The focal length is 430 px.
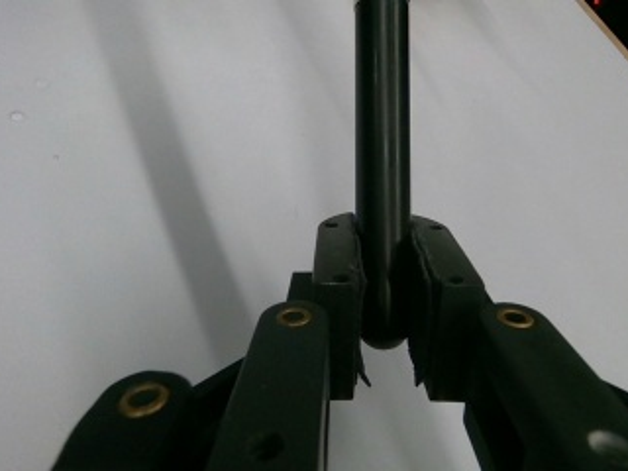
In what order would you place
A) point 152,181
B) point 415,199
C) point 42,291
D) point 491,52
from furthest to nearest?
1. point 491,52
2. point 415,199
3. point 152,181
4. point 42,291

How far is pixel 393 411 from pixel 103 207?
103 mm

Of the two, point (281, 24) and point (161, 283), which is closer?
point (161, 283)

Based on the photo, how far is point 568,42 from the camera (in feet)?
1.030

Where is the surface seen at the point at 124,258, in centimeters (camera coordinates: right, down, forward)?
(-5.2, 0.6, 12.1)

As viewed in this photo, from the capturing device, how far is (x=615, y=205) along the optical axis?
0.747 feet

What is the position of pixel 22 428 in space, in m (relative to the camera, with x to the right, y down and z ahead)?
(-0.063, 0.042, 0.097)

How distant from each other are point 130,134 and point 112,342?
0.067m

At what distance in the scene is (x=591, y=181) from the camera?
0.230 meters

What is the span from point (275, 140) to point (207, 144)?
25 mm

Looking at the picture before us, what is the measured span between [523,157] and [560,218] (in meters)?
0.037

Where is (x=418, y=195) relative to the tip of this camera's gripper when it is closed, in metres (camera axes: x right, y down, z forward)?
(0.027, -0.023, 0.062)

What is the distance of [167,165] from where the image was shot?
139 millimetres

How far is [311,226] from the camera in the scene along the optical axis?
14.7 centimetres

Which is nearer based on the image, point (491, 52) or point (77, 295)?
point (77, 295)

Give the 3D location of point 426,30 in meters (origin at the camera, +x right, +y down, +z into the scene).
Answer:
(0.065, -0.118, 0.240)

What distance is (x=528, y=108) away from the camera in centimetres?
24.2

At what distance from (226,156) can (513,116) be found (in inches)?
6.62

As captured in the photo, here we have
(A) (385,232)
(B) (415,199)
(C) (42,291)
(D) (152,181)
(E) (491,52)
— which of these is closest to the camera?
(A) (385,232)

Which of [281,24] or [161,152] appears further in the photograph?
[281,24]

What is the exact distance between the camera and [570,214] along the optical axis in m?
0.207

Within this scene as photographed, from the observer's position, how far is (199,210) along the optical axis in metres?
0.135

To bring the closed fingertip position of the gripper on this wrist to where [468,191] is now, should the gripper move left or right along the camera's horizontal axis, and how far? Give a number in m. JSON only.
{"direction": "right", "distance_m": 0.052}

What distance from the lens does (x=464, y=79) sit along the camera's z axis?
0.230 m

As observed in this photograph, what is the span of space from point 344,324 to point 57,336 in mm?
77

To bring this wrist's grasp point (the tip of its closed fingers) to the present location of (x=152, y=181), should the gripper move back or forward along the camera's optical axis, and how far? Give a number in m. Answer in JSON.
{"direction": "forward", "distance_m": 0.023}

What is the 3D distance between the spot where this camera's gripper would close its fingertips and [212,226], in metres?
0.054
